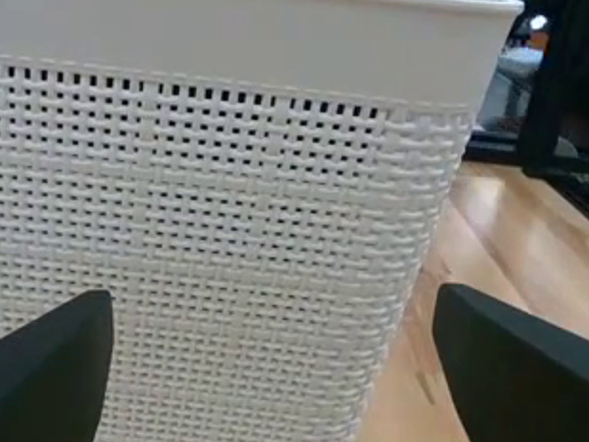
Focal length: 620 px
Distance to the surface at (147, 378) exceeds distance to the surface at (305, 227) by how much?
Answer: 2.4 cm
Estimate how far from the lens the surface at (584, 21) is.
Answer: 71.7 cm
What is the depth separation between the surface at (385, 75) and the surface at (201, 273), the farther of the two?
Answer: 2.3 cm
the depth at the surface at (334, 393)?
Answer: 18.1 cm
From this vantage point, how far off is the surface at (446, 395)?
Answer: 34.3 cm
